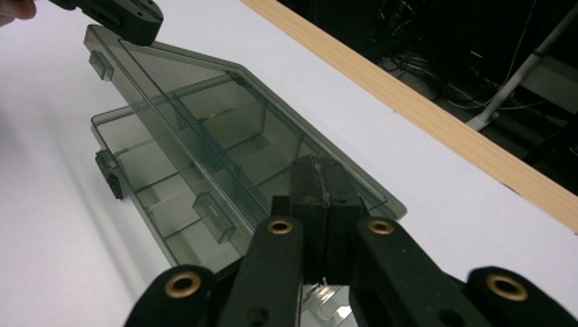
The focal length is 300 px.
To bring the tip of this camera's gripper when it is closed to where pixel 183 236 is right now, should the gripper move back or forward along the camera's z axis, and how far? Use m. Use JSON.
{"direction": "forward", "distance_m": 0.098}

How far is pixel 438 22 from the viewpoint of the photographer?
1.633 m

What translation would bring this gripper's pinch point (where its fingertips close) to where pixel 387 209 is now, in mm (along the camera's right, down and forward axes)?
(59, 25, 89)

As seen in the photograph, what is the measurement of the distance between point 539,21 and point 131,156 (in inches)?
69.07

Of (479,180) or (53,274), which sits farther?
(479,180)

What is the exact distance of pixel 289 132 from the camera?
250 millimetres

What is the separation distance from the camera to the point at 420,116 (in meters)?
0.392

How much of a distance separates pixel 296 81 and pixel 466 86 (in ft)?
5.576

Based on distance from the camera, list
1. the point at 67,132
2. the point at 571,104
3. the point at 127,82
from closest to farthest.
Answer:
the point at 127,82 < the point at 67,132 < the point at 571,104

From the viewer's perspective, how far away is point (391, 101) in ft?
1.324

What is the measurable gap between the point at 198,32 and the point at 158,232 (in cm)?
32.3

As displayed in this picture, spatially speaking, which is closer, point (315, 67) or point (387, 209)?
point (387, 209)

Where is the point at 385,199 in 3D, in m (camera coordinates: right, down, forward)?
(0.067, 0.025, 0.206)

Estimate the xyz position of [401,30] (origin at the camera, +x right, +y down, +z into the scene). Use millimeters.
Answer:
(661, -775, 1723)

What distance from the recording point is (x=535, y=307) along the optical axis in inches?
2.01

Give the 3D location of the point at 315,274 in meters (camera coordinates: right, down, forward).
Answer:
(0.007, 0.031, 0.081)

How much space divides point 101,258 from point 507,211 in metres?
0.335

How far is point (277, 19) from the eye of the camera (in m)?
0.511

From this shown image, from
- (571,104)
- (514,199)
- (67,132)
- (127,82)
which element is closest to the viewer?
(127,82)

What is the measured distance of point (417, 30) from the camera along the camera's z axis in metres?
1.757

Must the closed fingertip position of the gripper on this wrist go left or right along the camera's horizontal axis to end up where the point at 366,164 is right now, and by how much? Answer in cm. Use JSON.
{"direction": "right", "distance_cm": 6.6}

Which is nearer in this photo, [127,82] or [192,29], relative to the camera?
[127,82]

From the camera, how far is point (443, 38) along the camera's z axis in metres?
1.637

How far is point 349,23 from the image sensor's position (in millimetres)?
1480

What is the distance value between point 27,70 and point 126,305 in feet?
0.906

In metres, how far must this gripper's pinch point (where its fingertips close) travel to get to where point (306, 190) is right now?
0.028

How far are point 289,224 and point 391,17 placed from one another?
181.5 cm
